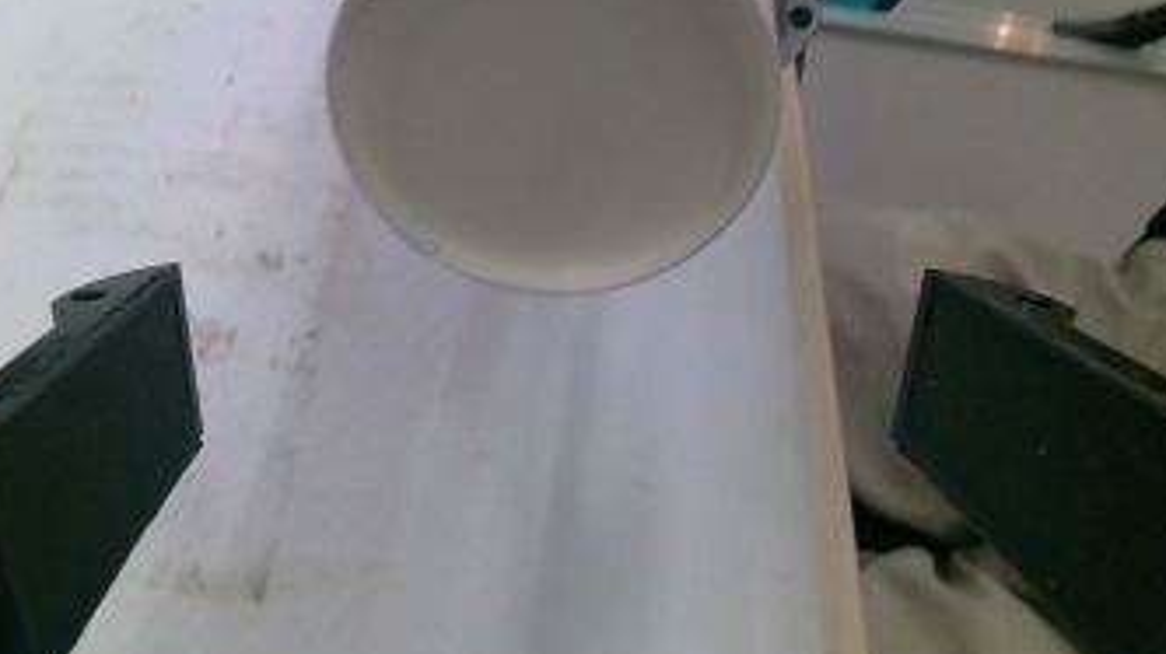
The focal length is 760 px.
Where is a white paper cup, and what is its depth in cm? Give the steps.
Location: (554, 64)
Endpoints: (330, 78), (775, 78)
Size in pixels = 775 - 330 = 445 px
Physical size ~ 5.3 cm
Distance = focal length * physical size / size in pixels = 760 * 5.3 / 445 = 9.1 cm
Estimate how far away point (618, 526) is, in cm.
19.9
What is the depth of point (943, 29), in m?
1.16
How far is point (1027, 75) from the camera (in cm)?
111.2
